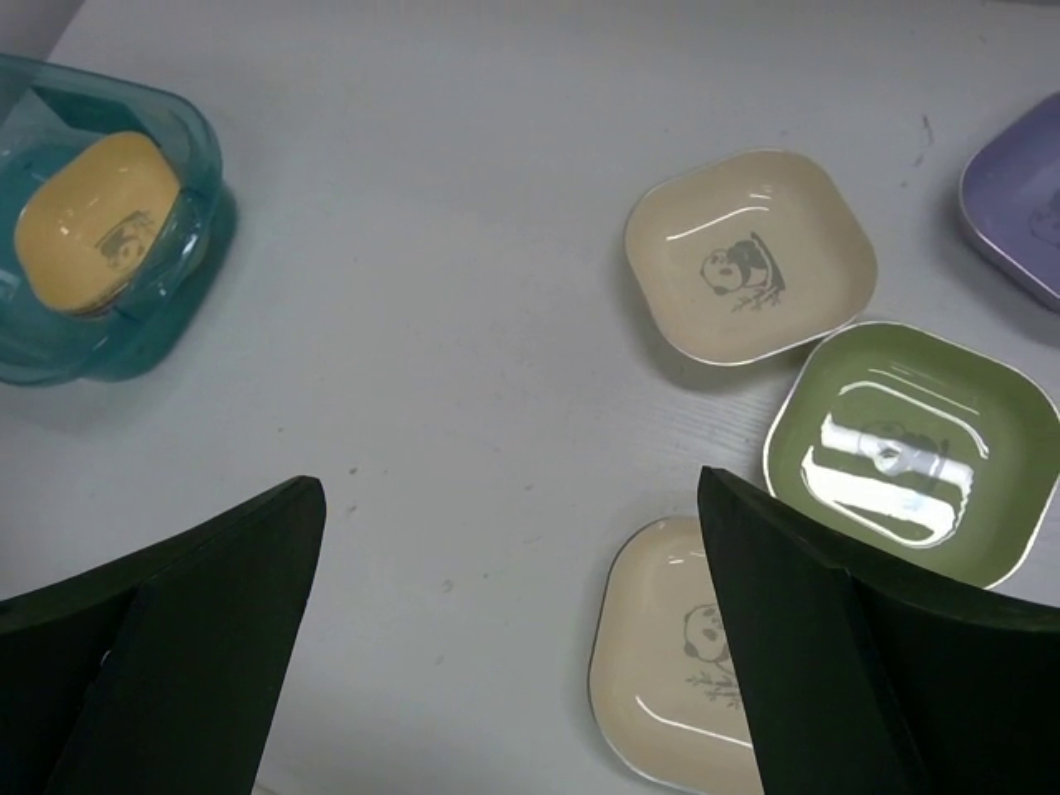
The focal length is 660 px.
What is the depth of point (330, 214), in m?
0.54
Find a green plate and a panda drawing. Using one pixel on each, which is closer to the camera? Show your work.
Green plate: pixel (911, 439), depth: about 39.7 cm
Panda drawing: pixel (741, 272), depth: about 45.4 cm
Comparison: 39.7 < 45.4
Closer to the camera: green plate
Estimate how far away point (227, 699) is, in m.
0.10
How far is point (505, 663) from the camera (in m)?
0.41
